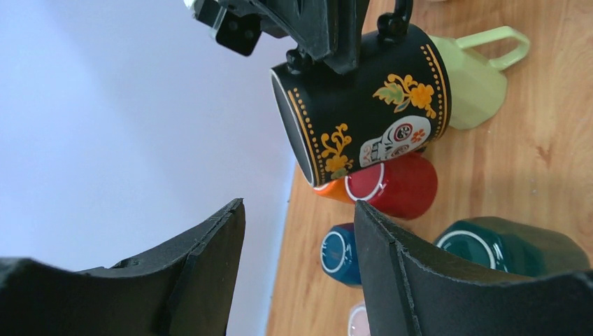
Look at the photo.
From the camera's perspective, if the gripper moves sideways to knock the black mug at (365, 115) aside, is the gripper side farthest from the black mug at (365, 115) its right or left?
left
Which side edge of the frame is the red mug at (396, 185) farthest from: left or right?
left
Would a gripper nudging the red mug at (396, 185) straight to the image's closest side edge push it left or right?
right
